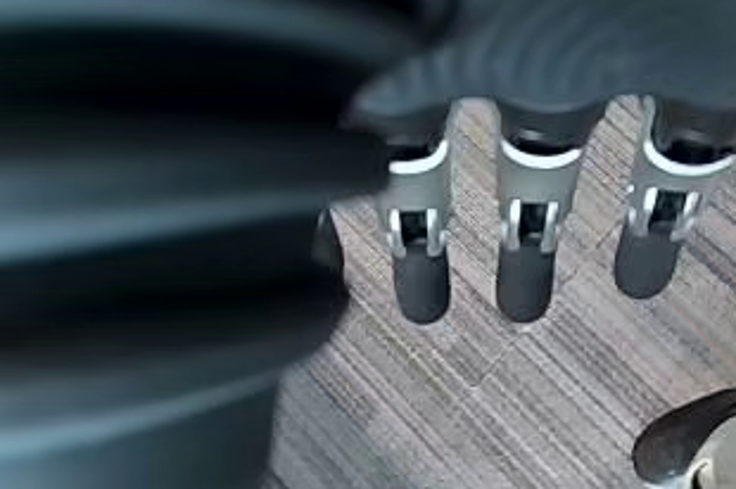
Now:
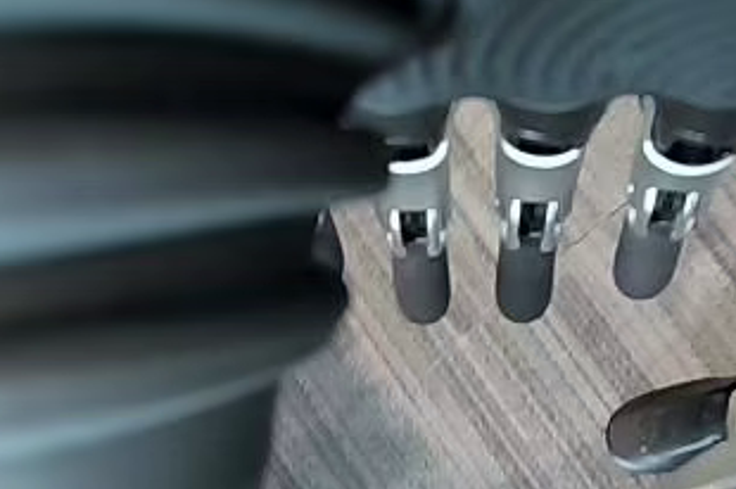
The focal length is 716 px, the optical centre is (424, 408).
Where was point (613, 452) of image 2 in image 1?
[643, 478]
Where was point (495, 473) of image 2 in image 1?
out of view
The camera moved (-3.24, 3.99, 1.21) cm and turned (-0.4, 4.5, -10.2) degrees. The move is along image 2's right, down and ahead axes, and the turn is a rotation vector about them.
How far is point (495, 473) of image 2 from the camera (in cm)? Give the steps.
Same point in image 1: out of view, so can't triangulate
Estimated depth ≈ 56.8 cm
